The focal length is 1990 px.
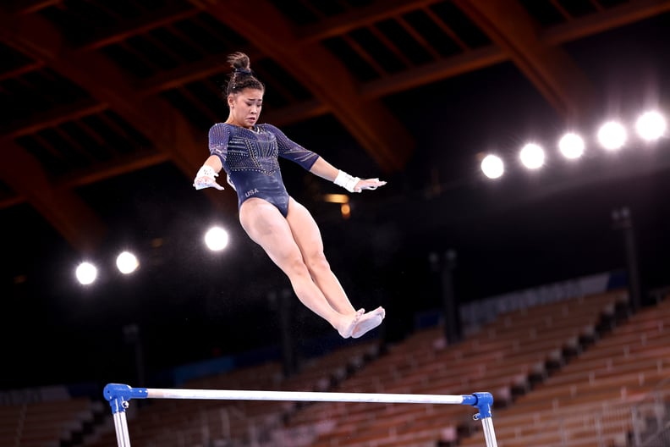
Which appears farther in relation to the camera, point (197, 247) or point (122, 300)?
point (122, 300)

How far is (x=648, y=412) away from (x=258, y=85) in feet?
44.3

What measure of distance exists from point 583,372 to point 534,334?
17.8 feet

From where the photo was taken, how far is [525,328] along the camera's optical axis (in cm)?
3681

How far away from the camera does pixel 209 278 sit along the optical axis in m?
15.9

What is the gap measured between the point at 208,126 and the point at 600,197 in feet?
37.7

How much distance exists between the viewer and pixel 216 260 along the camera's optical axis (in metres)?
17.1

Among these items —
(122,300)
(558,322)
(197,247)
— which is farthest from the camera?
(558,322)

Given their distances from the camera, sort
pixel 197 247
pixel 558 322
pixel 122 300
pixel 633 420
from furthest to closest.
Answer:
pixel 558 322 > pixel 122 300 > pixel 633 420 > pixel 197 247

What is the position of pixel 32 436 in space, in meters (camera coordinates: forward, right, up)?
(36.81, -5.59, -3.93)

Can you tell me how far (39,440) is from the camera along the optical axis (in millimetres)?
36844

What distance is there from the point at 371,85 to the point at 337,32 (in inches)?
95.2

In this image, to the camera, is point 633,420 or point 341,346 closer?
point 633,420

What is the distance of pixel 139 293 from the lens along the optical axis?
26.8 meters

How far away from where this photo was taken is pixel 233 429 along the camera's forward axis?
31.0m

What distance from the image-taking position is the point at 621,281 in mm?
41375

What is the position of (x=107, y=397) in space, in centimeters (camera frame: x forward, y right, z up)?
(979, -112, -85)

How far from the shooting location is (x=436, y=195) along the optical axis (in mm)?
35812

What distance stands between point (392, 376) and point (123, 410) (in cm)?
2485

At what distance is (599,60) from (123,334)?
31.3 ft

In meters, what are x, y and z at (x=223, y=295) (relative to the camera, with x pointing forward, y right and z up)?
(14.57, -0.81, -0.53)

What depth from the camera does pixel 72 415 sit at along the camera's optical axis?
40031 millimetres
